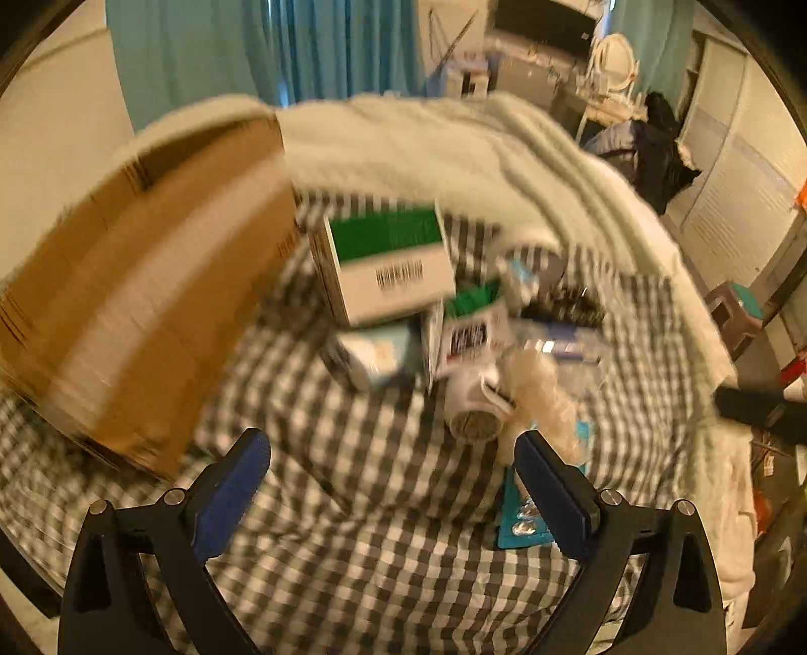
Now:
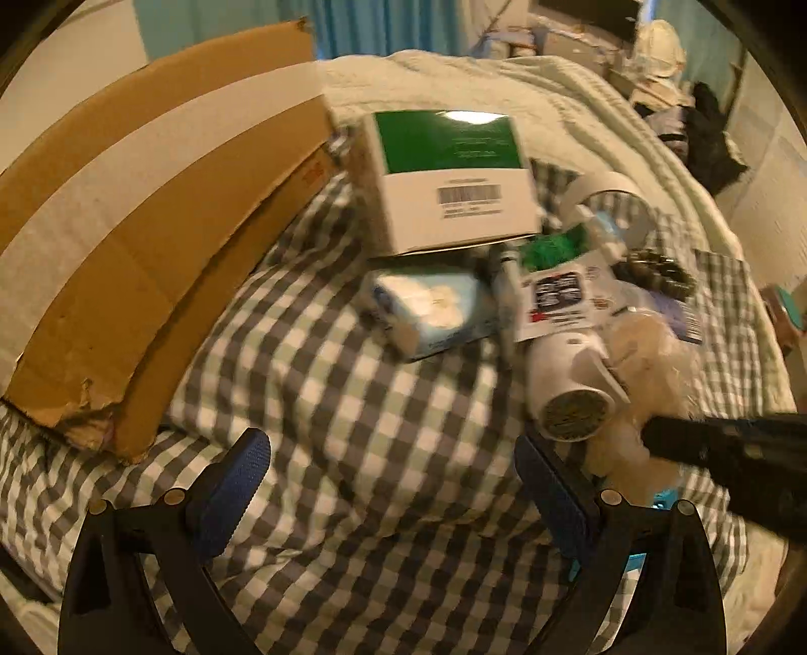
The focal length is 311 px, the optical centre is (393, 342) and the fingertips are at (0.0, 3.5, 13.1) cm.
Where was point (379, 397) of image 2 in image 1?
[343, 420]
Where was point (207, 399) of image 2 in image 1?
[222, 428]
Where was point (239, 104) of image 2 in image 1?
[228, 211]
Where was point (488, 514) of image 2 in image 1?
[429, 498]
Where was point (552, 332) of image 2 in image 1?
[460, 367]
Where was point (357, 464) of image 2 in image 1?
[332, 466]
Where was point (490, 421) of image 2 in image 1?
[419, 432]
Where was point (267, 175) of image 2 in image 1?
[252, 257]
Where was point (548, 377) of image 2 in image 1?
[454, 401]
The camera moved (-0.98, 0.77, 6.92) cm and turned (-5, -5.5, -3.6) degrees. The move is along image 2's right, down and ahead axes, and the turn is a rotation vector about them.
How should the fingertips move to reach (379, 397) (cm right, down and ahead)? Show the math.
Same point in image 1: (343, 420)
Lens distortion: small
Without the rotation = (343, 420) rotated by (5, 5.5, 3.6) degrees = (370, 389)
Parallax in x = 370 − 379 = -9 px, too small to triangulate
Estimated depth ≈ 13.8 cm
Right of the camera = (x − centre x) × depth ÷ focal length = (379 − 393) × 13.8 ÷ 311 = -0.6 cm
Down from the camera = (y − centre y) × depth ÷ focal length = (397 − 342) × 13.8 ÷ 311 = 2.4 cm
From the fingertips = (right, down, depth) − fingertips = (-0.6, 2.4, 13.8) − (0.0, 3.5, 13.1) = (-0.6, -1.1, 0.7) cm
Between the fingers? maybe
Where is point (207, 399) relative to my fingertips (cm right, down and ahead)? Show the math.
Same point in image 1: (222, 428)
Lens distortion: too large to triangulate
Estimated depth ≈ 13.8 cm
Right of the camera ≈ -9.6 cm
Down from the camera ≈ 2.9 cm
From the fingertips = (right, down, depth) − fingertips = (-9.6, 2.9, 13.8) − (0.0, 3.5, 13.1) = (-9.6, -0.6, 0.7) cm
Between the fingers? no
